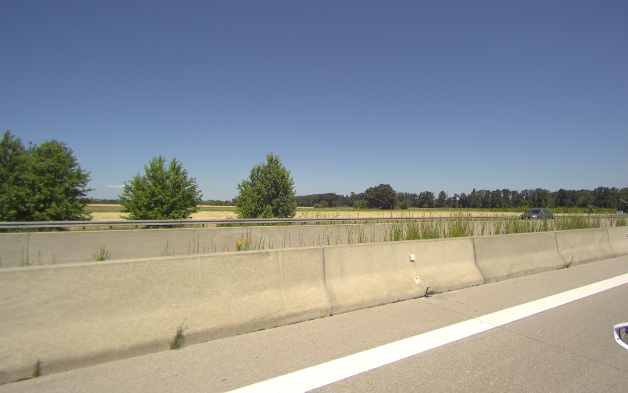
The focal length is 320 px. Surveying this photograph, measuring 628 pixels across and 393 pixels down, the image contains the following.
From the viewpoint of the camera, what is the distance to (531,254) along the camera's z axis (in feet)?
24.5

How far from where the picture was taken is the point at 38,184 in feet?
66.2

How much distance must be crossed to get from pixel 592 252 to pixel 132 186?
2703 centimetres

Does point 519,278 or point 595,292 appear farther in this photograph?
point 519,278

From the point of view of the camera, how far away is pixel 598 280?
6381 millimetres

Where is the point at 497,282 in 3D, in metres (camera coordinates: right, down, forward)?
(3.36, 1.49, 5.99)

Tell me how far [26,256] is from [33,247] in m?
0.15

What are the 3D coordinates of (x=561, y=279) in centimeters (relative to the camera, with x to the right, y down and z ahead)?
(483, 153, 636)

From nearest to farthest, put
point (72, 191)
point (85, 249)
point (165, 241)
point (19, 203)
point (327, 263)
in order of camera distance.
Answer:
point (327, 263) → point (85, 249) → point (165, 241) → point (19, 203) → point (72, 191)

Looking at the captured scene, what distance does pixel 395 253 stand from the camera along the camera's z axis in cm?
518

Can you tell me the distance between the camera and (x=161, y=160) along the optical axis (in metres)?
24.7

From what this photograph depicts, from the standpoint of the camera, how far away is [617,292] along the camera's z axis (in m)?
5.48

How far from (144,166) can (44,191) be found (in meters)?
5.91

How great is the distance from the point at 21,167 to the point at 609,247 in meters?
30.7

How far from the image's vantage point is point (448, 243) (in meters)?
5.90

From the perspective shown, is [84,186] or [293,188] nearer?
[84,186]

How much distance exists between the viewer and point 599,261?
8.42 m

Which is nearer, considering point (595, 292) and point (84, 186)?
point (595, 292)

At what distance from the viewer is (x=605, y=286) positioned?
19.5 feet

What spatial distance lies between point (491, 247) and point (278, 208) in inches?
906

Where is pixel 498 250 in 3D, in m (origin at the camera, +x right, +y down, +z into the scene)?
(3.83, 1.03, 6.77)

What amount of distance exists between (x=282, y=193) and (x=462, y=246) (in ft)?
78.6

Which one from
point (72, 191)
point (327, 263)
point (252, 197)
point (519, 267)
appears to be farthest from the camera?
point (252, 197)
